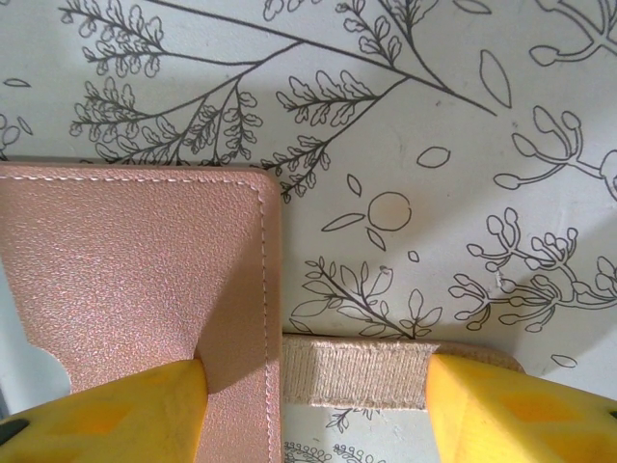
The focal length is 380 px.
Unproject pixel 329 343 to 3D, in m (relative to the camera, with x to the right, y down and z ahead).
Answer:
(0.004, 0.027, 0.092)

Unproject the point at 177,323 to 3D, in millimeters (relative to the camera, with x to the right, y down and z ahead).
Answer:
(-31, 22, 87)

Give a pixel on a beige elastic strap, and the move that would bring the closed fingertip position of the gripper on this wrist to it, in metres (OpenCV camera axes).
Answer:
(357, 371), offset (0.010, 0.000, 0.002)

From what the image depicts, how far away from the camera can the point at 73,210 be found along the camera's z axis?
7.9cm

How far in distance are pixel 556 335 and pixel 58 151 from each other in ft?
0.389

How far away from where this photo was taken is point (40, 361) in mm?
94

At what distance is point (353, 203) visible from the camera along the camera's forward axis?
0.078 meters

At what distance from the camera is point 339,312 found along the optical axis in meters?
0.089

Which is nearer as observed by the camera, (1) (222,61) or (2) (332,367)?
(1) (222,61)

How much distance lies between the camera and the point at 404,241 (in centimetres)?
8.1

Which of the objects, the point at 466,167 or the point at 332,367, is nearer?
the point at 466,167

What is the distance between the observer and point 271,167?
7.6 centimetres

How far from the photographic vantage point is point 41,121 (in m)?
0.075

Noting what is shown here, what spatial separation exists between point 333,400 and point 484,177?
6.7 centimetres

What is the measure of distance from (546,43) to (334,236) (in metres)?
0.053

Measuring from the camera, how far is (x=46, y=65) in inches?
2.78

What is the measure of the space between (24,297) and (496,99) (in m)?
0.110
